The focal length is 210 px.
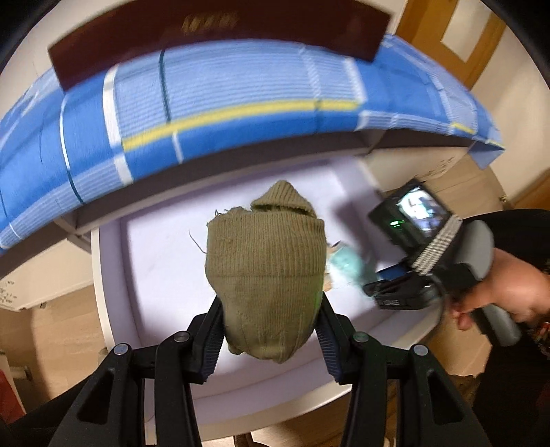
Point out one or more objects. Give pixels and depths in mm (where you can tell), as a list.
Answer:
- olive green knit hat (266, 271): 81 mm
- dark red board (220, 31)
- blue checked cloth (223, 102): 103 mm
- teal bag (347, 263)

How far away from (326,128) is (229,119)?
72 millimetres

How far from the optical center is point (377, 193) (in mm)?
308

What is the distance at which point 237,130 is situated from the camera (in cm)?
11.7

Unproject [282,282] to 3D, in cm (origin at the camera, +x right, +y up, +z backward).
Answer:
(0.5, -1.8, -8.1)

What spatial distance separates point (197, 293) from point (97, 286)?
0.158 meters

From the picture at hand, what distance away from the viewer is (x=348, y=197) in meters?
0.391

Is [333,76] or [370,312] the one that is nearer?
[333,76]

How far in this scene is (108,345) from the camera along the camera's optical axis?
18.7 centimetres

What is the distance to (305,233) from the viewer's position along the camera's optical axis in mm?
87

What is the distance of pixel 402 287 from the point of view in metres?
0.151

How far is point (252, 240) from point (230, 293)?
0.024 metres

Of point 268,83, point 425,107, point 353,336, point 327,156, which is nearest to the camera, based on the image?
point 353,336

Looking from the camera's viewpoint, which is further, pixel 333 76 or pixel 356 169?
pixel 356 169

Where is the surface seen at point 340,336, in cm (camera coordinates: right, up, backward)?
(2.7, -3.9, -7.3)

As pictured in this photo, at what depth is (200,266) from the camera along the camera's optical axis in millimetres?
324

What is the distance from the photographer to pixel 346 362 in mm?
62

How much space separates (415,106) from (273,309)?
21.9cm
